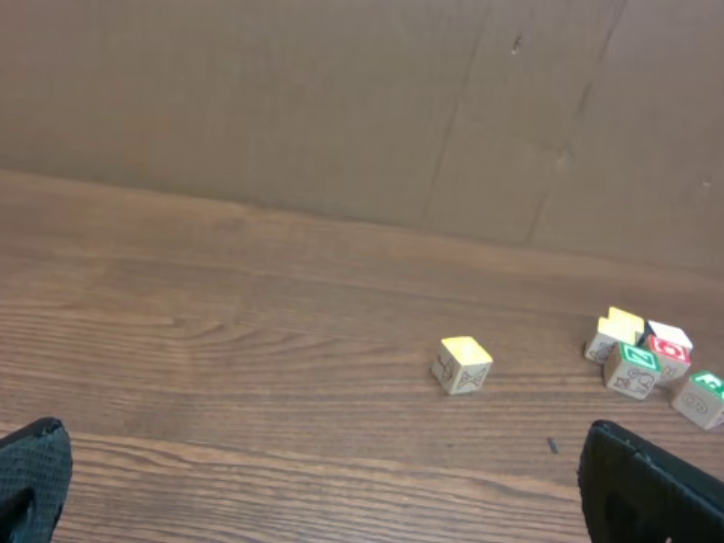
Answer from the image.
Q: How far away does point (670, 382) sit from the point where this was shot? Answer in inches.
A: 17.4in
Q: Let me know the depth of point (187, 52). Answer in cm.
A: 51.3cm
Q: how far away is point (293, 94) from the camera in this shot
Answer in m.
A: 0.545m
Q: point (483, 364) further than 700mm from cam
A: nope
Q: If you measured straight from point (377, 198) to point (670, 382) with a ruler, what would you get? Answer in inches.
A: 13.9in
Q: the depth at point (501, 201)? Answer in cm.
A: 63.3cm
